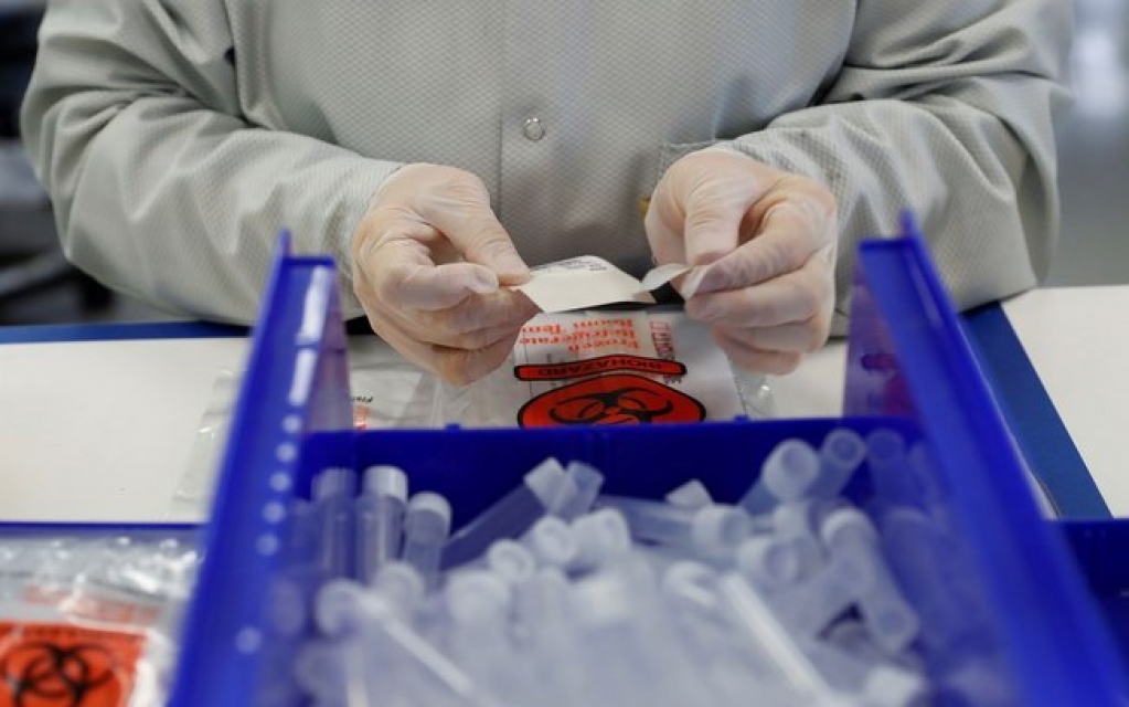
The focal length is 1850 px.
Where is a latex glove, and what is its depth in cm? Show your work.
Pixel: (749, 255)
Endpoints: (691, 154), (806, 352)
Apparent size = sqrt((806 - 691)^2 + (352 - 154)^2) = 229 px
True size ≈ 12.3 cm
Depth = focal length * true size / apparent size = 1850 * 12.3 / 229 = 99.4 cm
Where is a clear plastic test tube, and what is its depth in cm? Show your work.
Pixel: (684, 525)
Endpoints: (597, 502), (749, 535)
Apparent size = sqrt((749 - 597)^2 + (535 - 502)^2) = 156 px
True size ≈ 6.7 cm
Depth = focal length * true size / apparent size = 1850 * 6.7 / 156 = 79.5 cm
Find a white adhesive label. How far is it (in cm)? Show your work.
Pixel: (593, 285)
Endpoints: (517, 289), (688, 268)
Apparent size = sqrt((688 - 517)^2 + (289 - 268)^2) = 172 px
True size ≈ 9.2 cm
Depth = focal length * true size / apparent size = 1850 * 9.2 / 172 = 99.0 cm
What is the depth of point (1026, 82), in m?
1.167
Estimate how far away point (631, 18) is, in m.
1.130
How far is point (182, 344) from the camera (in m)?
1.147
